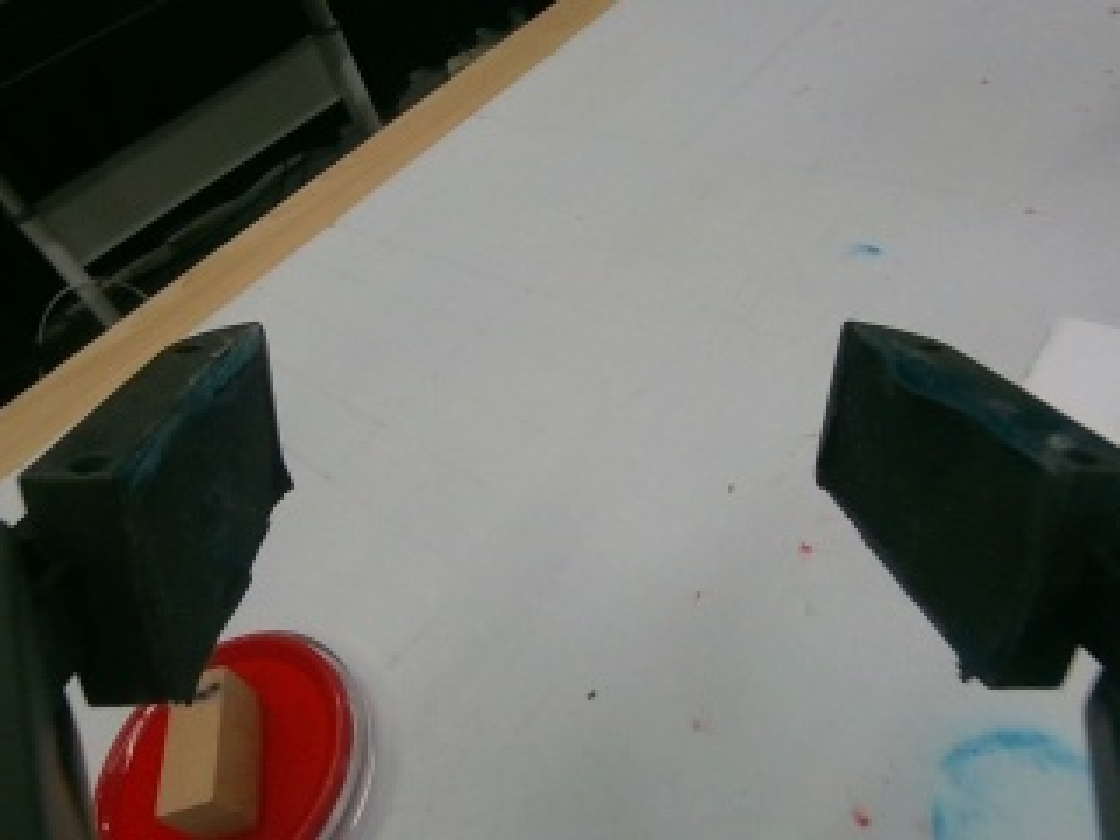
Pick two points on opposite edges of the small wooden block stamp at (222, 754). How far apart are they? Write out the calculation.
True size ≈ 2.5 cm
Edge pixels: (166, 748), (260, 759)
Size in the image = √((260 − 166)² + (759 − 748)²) = 95 px
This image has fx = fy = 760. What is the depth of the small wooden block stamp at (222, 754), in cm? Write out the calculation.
Depth = focal length × true size / size in the image = 760 × 2.5 / 95 = 20.0 cm
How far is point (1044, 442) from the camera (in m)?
0.07
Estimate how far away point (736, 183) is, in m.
0.35
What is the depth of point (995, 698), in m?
0.18
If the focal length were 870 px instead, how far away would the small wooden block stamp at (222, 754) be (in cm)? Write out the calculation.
Depth = focal length × true size / size in the image = 870 × 2.5 / 95 = 22.9 cm
